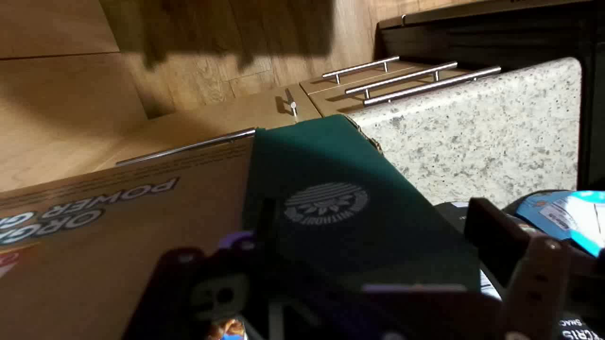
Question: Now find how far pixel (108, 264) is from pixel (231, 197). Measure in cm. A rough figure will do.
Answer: approx. 9 cm

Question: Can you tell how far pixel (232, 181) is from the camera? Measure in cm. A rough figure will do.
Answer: approx. 28 cm

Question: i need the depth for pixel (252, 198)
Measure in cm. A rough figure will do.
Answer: approx. 24 cm

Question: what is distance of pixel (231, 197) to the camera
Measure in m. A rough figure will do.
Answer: approx. 0.25 m

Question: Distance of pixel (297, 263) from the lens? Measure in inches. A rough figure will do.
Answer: approx. 4 in

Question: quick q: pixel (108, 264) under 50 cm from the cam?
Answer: yes

